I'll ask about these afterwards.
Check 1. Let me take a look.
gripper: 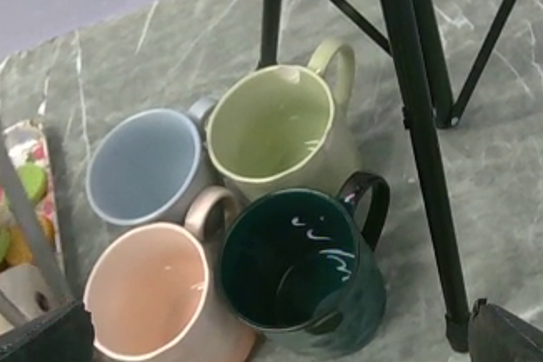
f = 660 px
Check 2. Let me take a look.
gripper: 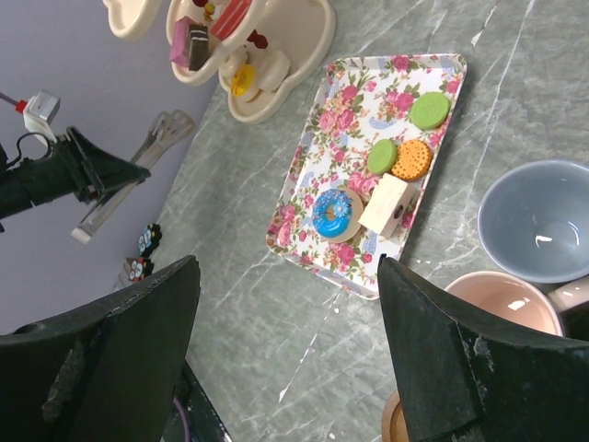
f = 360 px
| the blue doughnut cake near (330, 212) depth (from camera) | 44.9 centimetres |
